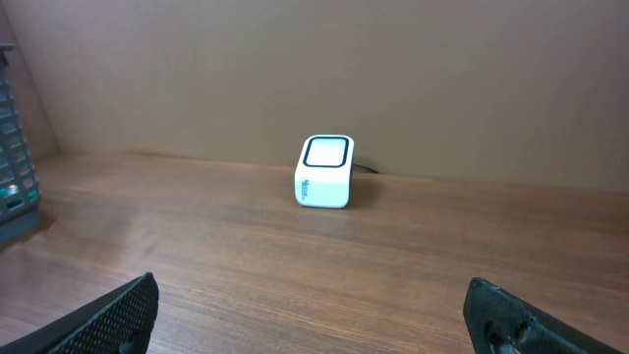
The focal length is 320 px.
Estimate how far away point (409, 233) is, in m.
0.447
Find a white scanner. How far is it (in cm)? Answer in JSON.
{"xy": [326, 158], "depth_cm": 53.7}
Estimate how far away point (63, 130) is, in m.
0.904
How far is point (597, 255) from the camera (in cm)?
38.4
